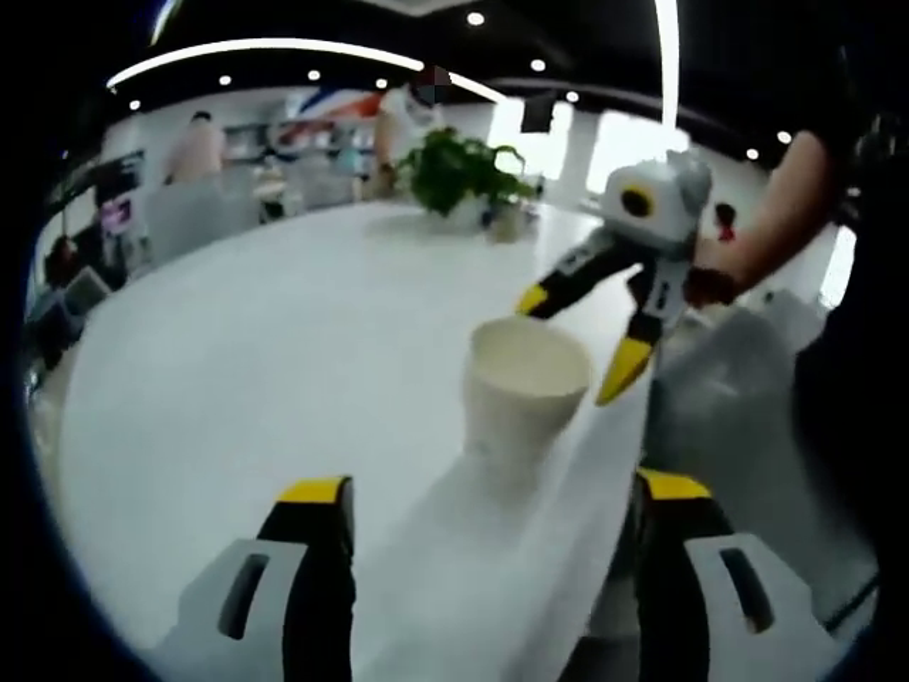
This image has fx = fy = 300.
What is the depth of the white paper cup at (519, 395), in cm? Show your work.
Real size ≈ 6.3 cm
Endpoints: (466, 366), (567, 422)
Apparent size = √((567 − 466)² + (422 − 366)²) = 115 px
Depth = focal length × real size ÷ apparent size = 300 × 6.3 ÷ 115 = 16.4 cm
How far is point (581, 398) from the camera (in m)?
0.157
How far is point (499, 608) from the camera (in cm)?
13.6
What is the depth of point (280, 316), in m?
0.358
